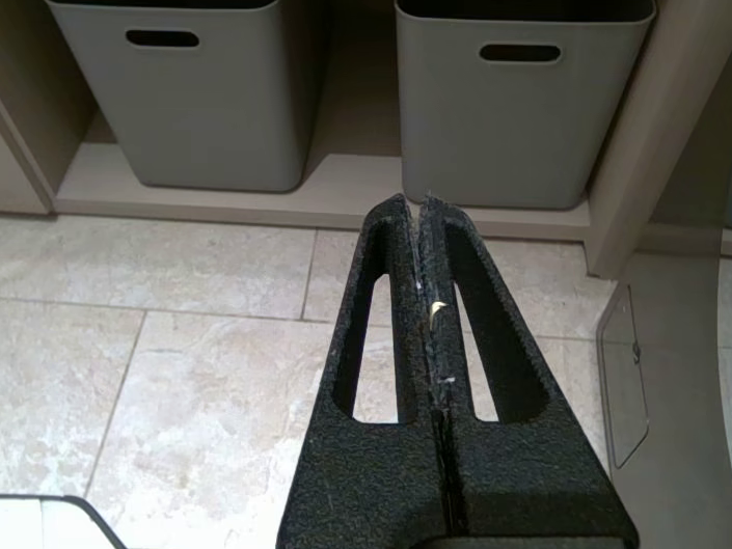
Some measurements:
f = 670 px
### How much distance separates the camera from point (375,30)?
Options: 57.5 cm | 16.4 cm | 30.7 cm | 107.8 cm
107.8 cm

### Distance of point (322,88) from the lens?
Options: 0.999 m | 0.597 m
0.999 m

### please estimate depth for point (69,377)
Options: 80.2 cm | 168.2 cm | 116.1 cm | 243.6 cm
80.2 cm

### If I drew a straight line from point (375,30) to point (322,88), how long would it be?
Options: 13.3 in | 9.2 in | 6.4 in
6.4 in

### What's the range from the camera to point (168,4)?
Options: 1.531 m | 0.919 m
0.919 m

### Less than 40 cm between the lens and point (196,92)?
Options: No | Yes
No

